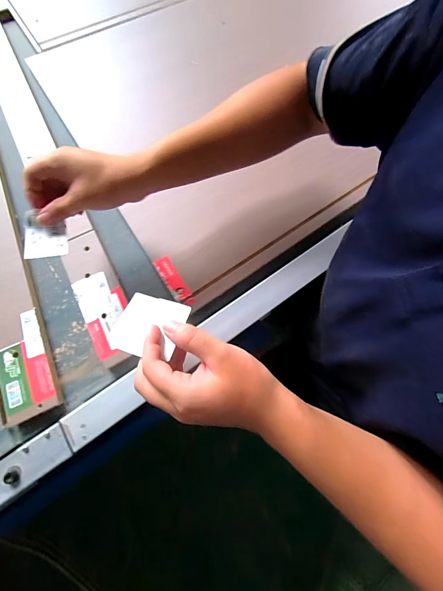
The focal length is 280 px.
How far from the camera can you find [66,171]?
259 mm

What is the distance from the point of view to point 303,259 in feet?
1.40

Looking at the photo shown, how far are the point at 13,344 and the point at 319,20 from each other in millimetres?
1242

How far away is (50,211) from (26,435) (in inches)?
10.69

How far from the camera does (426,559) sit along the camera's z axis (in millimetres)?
264

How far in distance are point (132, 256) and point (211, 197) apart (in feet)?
0.49

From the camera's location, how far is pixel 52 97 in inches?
17.78

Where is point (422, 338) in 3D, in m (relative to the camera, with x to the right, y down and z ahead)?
(0.143, 0.025, 0.218)

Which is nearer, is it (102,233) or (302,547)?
(102,233)

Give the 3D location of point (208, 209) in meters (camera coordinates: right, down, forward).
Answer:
(-0.020, -0.139, 0.413)

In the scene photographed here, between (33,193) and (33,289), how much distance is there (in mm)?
161

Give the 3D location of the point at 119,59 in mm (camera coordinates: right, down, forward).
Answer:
(-195, -454, 447)

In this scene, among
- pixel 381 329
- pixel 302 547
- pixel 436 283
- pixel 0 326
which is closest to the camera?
pixel 436 283

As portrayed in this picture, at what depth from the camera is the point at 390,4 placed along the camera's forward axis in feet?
3.04

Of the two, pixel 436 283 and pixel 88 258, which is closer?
pixel 436 283

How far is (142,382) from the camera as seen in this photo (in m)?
0.27

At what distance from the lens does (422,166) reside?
0.21m

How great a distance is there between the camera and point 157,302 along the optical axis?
313mm

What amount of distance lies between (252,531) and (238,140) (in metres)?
1.39

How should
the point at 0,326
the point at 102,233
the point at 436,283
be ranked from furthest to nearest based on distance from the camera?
the point at 102,233, the point at 0,326, the point at 436,283

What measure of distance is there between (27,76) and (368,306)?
679mm

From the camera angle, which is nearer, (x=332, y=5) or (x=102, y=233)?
(x=102, y=233)

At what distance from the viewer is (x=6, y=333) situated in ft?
1.18
